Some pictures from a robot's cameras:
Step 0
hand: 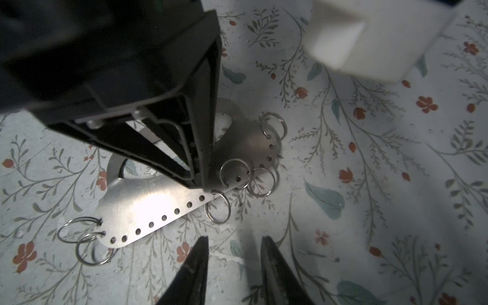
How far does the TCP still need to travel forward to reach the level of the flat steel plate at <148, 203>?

Measured along the approach axis, the fingertips are short of the flat steel plate at <148, 203> by 0.042 m.

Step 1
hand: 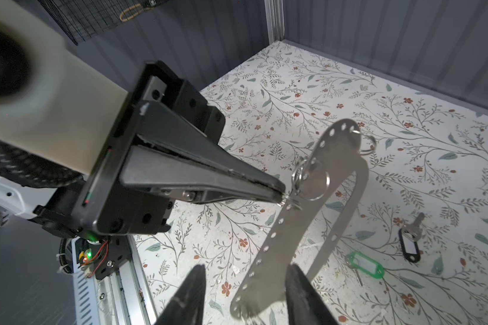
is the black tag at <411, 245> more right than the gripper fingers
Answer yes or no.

yes

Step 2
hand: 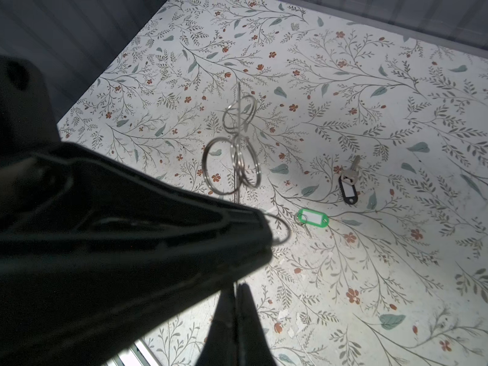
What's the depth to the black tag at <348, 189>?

The depth at the black tag at <348, 189> is 0.338 m.

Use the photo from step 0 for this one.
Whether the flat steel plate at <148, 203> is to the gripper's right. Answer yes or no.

no

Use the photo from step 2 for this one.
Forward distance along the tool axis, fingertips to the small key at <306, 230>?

Looking down the gripper's axis, the fingertips are behind the small key at <306, 230> by 0.199 m.

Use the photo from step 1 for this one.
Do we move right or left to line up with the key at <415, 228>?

To line up with the key at <415, 228>, the gripper must shift right.

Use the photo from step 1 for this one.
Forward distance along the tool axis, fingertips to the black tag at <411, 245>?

Along the tool axis, the black tag at <411, 245> sits beyond the tool tip by 0.155 m.

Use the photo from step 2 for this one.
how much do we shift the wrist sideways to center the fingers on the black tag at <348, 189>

With respect to the gripper tips, the lateral displacement of the black tag at <348, 189> is 0.188 m to the right.

